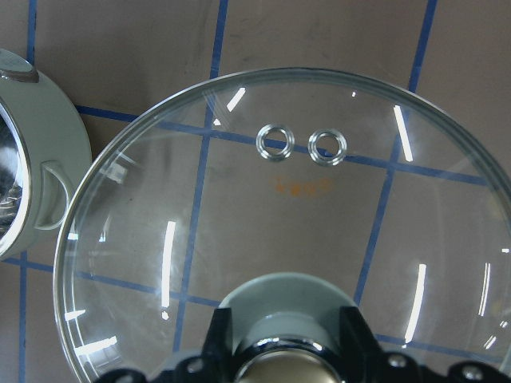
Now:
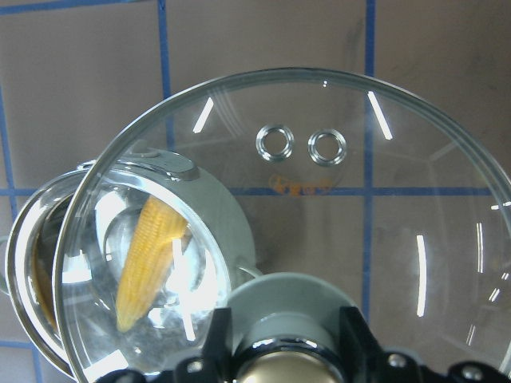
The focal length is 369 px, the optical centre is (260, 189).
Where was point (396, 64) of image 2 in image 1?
[245, 16]
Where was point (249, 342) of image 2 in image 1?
moved
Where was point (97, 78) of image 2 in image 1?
out of view
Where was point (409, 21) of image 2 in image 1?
out of view
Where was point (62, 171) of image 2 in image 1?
out of view
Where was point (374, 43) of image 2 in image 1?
out of view
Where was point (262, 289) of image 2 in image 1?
moved
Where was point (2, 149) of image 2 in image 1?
out of view
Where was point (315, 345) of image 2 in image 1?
moved
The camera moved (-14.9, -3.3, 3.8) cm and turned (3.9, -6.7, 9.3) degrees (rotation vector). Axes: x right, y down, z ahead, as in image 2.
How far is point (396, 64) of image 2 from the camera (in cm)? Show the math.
Same point in image 1: (245, 16)
Lens distortion: small
Corrected for the turn = (245, 16) rotated by (-3.9, 6.7, -9.3) degrees = (263, 47)
Shift in x = 263 − 396 = -133 px
Pixels from centre = 263 − 260 = 3 px
Depth = (focal length × move right − pixels from centre × move ahead) ÷ shift = (369 × (-14.9) − 3 × 3.8) ÷ (-133) = (-5498.1 − 11.4) ÷ (-133) = -5509.5 ÷ (-133) = 41.4 cm
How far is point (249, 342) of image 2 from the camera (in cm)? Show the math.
Same point in image 1: it moved, so can't triangulate
Depth by eye ≈ 13.8 cm
